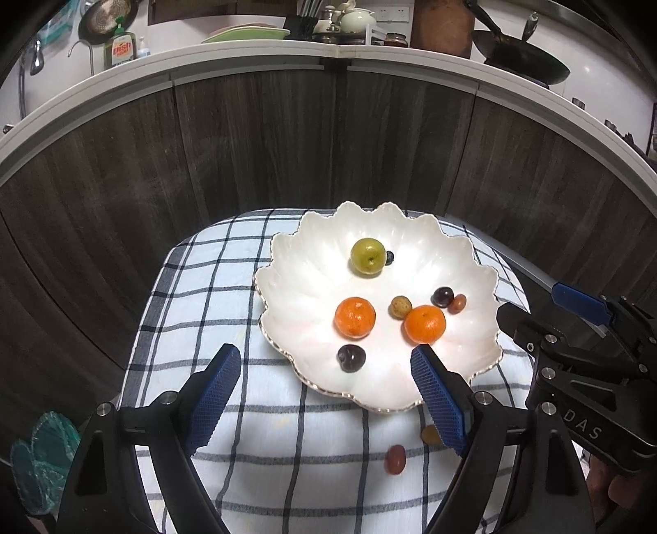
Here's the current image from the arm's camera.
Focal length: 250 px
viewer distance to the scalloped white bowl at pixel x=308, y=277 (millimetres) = 324
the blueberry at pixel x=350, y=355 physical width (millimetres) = 27
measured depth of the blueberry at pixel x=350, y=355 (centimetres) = 23.7
